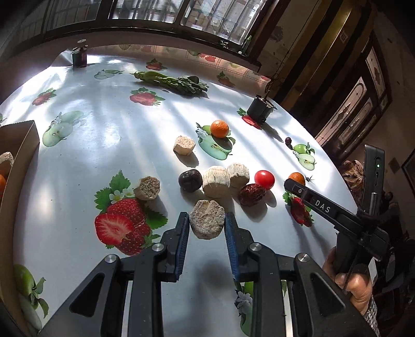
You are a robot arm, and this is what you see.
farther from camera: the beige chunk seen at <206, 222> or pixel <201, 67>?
pixel <201, 67>
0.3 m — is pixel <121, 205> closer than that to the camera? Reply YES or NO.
YES
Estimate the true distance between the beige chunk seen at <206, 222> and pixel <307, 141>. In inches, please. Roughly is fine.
Approximately 17 in.
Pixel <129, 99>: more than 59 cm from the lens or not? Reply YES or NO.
NO
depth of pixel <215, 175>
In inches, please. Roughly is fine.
Looks like 7 in.
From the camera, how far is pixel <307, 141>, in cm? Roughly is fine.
Estimated at 39 cm.
